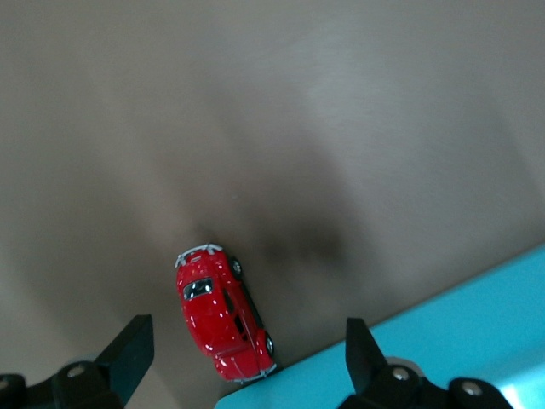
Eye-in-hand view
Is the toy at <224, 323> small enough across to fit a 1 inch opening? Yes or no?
No.

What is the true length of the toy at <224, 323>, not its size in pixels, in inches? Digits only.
4.2

